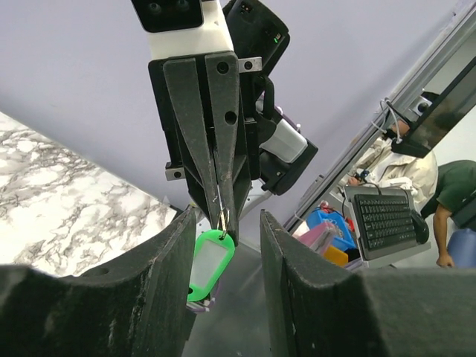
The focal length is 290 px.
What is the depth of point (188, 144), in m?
0.188
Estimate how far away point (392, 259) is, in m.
0.700
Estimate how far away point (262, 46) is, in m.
0.264
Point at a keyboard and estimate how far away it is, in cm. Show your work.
Position in the image: (382, 215)
Edge pixels: (379, 195), (390, 245)
Span in the image = sqrt((390 - 379)^2 + (245 - 195)^2) = 51 px
Physical span: about 12.6 cm
Depth = focal length * physical span / span in the image = 290 * 12.6 / 51 = 71.6 cm
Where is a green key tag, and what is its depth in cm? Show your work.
Position in the image: (213, 253)
Edge pixels: (208, 294), (217, 230)
Span in the image = sqrt((217 - 208)^2 + (294 - 230)^2) = 65 px
Physical span: about 3.5 cm
Depth = focal length * physical span / span in the image = 290 * 3.5 / 65 = 15.6 cm
